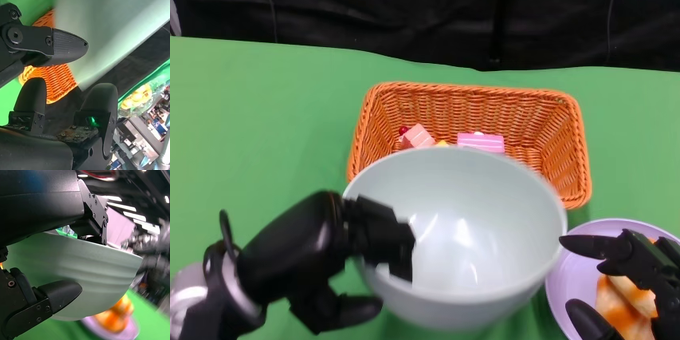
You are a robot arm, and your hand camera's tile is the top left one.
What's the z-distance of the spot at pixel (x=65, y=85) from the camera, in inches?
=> 18.6
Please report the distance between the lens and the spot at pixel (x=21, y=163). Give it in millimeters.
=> 61
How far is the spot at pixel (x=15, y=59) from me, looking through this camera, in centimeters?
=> 8.2
